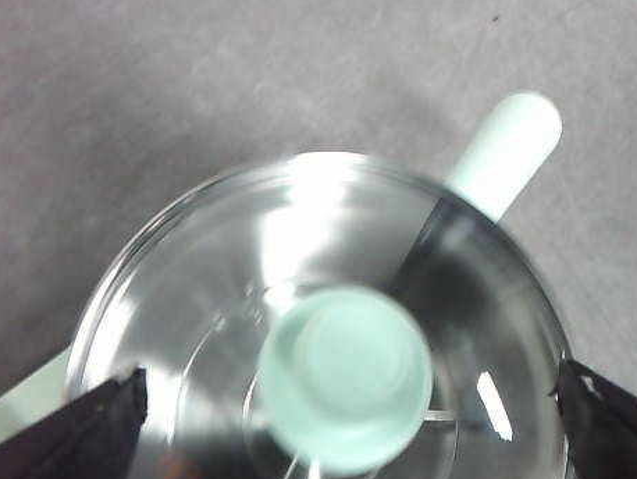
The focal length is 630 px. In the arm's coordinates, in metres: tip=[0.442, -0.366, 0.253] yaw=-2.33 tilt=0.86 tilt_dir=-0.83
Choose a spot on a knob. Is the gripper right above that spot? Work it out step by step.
Knob: pixel (345, 378)
Where the gripper would land: (342, 429)
Error right in the picture ≈ 0.000 m
Error up in the picture ≈ 0.009 m
Picture right, in the arm's axes = (cos(yaw), sin(yaw)) = (cos(-2.33), sin(-2.33)) = (-0.688, -0.725)
Picture up, in the arm's axes = (-sin(yaw), cos(yaw)) = (0.725, -0.688)
Move = error right × picture right + error up × picture up = 0.000 × (-0.688, -0.725) + 0.009 × (0.725, -0.688) = (0.007, -0.006) m
New position = tip + move = (0.442, -0.366) + (0.007, -0.006) = (0.449, -0.372) m
Length of the move = √(0.007² + (-0.006)²) = 0.009 m
Lined up (within 0.02 m)? 0.009 < 0.02, so yes
